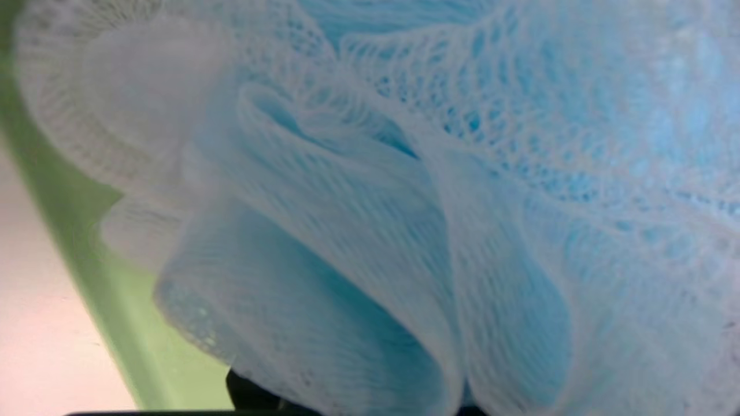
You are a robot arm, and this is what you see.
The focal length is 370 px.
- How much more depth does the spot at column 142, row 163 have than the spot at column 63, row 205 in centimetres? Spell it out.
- four centimetres
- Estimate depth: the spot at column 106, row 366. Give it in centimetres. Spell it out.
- seventeen centimetres
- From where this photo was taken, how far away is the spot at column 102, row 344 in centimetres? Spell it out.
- sixteen centimetres
